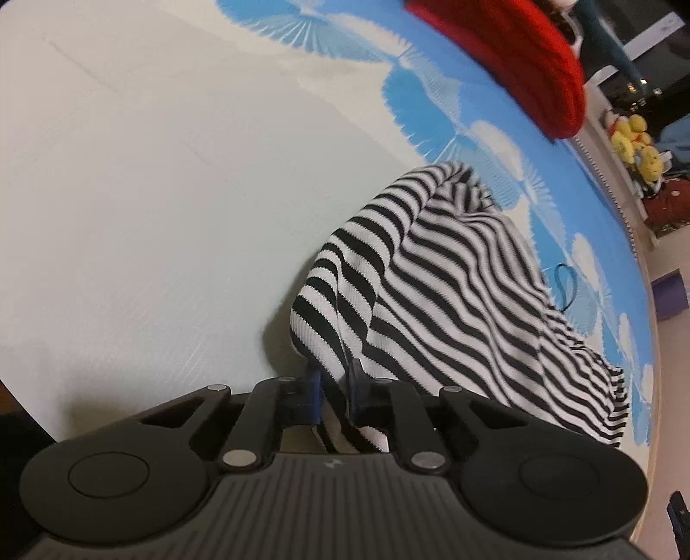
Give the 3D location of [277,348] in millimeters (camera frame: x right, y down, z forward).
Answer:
(-36, 37, 186)

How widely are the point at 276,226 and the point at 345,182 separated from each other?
77 millimetres

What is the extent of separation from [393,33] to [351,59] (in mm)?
213

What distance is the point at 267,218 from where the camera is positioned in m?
0.21

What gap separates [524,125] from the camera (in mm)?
594

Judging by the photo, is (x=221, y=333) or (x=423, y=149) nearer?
(x=221, y=333)

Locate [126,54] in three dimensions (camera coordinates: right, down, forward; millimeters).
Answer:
(-201, -220, 191)

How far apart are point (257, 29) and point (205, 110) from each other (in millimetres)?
175

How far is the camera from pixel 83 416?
4.77 inches

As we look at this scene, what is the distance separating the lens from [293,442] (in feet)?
0.54

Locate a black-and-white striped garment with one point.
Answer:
[453, 302]

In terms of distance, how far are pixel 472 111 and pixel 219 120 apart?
1.405 feet

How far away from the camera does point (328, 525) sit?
4.2 cm

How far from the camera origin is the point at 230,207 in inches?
7.85

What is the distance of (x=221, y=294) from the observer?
0.591 ft

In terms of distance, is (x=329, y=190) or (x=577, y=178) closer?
(x=329, y=190)

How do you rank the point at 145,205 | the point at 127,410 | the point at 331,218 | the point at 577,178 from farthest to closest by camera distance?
the point at 577,178 → the point at 331,218 → the point at 145,205 → the point at 127,410

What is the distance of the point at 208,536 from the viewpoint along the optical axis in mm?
37
